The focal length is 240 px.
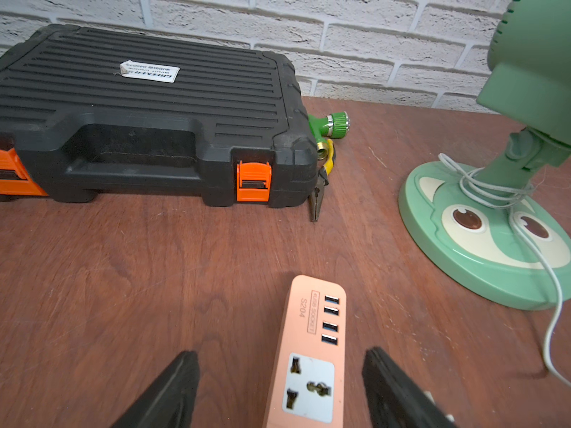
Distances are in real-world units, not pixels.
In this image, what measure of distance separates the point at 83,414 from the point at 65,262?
12.2cm

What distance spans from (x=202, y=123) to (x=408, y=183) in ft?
0.900

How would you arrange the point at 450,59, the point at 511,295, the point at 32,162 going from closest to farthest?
the point at 32,162 → the point at 511,295 → the point at 450,59

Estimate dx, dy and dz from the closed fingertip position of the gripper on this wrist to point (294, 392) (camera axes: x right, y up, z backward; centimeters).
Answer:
(0.7, -5.9, -6.2)

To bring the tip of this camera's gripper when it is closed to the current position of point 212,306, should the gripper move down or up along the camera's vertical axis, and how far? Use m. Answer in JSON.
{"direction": "down", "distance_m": 0.025}

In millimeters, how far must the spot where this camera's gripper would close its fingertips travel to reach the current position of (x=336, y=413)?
97

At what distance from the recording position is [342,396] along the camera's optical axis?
16.0 centimetres

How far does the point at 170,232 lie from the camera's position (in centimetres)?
25.0

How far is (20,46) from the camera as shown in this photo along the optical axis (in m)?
0.282

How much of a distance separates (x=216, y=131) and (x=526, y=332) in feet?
1.196

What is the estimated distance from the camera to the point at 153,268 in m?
0.225

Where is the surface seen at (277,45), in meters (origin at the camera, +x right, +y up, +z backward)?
(-0.016, 0.300, -0.462)

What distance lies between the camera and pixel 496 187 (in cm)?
27.4

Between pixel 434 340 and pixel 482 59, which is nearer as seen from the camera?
pixel 434 340

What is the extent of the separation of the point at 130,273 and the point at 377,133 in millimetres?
428

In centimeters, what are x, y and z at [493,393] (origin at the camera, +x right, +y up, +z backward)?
(17.6, -14.2, -20.2)

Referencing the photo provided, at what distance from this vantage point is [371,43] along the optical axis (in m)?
0.483

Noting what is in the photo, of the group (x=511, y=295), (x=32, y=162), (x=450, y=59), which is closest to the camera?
(x=32, y=162)

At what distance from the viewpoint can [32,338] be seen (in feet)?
0.588

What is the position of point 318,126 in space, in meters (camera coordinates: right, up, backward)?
(0.054, 0.133, -0.394)

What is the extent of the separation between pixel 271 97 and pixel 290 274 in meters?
0.204

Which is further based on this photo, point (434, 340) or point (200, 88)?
point (200, 88)

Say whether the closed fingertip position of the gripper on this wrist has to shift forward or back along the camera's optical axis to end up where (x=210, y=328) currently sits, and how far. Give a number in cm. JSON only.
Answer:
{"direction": "forward", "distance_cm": 10.7}

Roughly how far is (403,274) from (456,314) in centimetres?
5.9

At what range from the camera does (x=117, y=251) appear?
23.0cm

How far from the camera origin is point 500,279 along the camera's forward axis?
0.251 metres

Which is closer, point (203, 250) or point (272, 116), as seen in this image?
point (203, 250)
